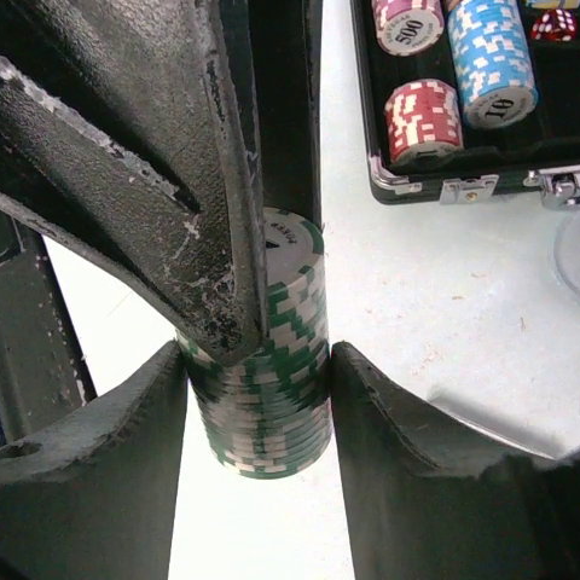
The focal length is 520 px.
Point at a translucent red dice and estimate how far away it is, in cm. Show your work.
Position in the image: (552, 27)
Edges: (534, 24), (575, 24)
Span in the image = 575 − 534 = 41 px
True span ≈ 2.3 cm
Depth = focal length × true span / span in the image = 520 × 2.3 / 41 = 29.2 cm
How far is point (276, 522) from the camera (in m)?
0.28
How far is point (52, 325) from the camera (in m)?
0.34
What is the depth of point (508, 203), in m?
0.31
